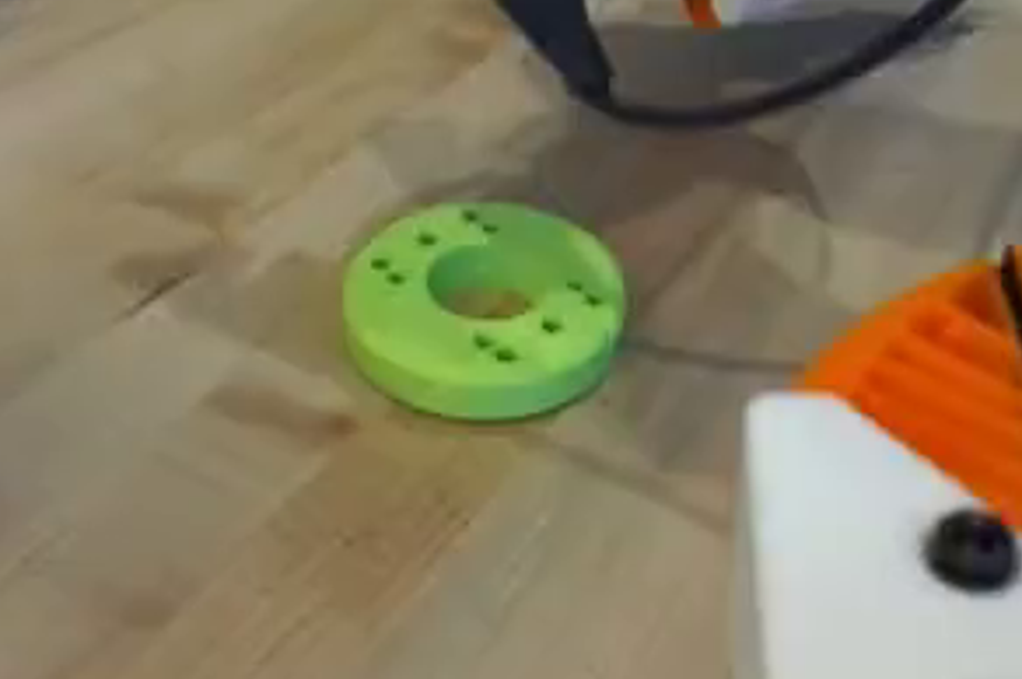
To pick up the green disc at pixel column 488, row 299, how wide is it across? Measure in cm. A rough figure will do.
9 cm.

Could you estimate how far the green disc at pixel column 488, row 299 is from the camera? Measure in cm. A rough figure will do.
42 cm.

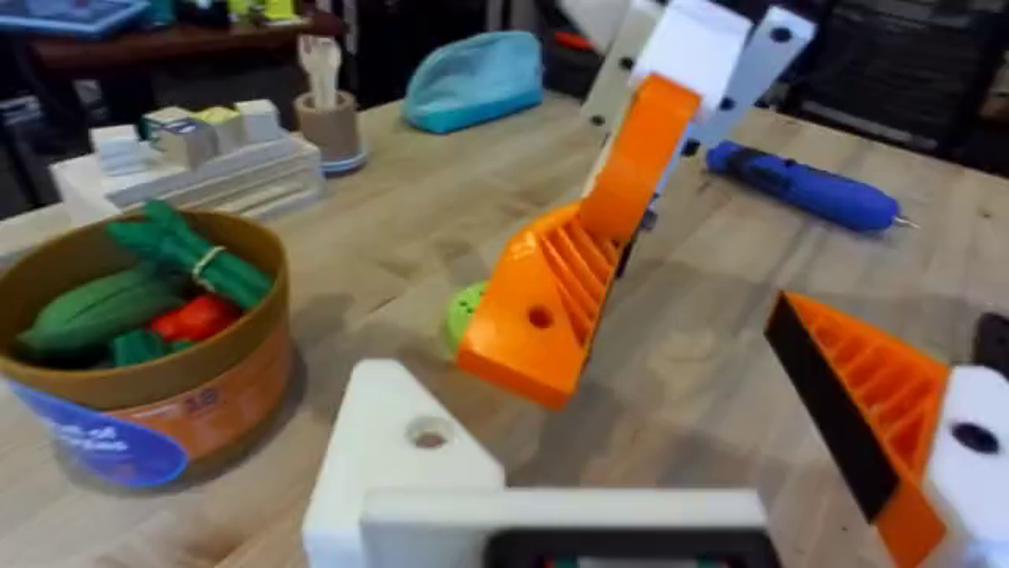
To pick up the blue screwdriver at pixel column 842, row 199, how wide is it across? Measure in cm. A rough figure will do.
4 cm.

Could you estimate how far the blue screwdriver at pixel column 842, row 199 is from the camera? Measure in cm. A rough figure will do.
59 cm.

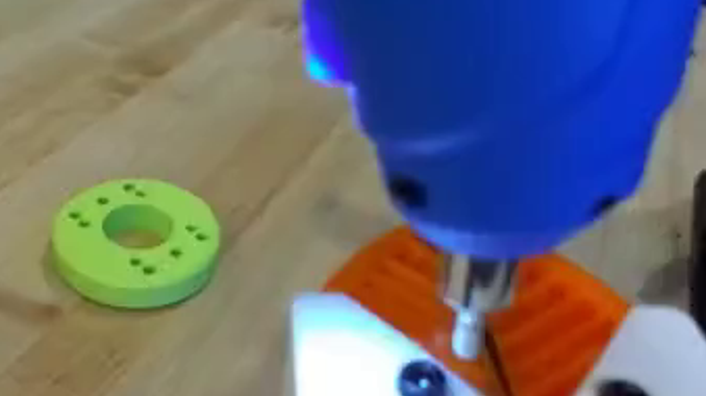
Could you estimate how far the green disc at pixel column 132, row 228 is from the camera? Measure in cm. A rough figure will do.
42 cm.

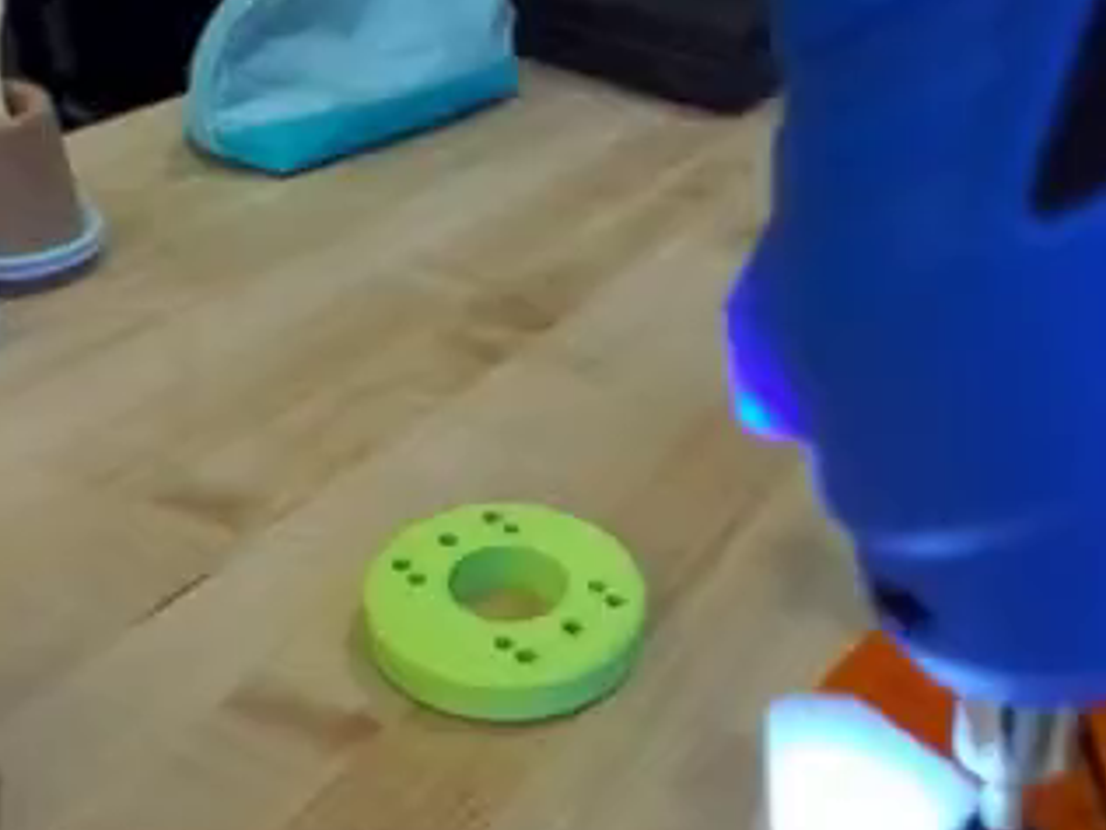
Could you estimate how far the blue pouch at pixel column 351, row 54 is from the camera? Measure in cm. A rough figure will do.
69 cm.

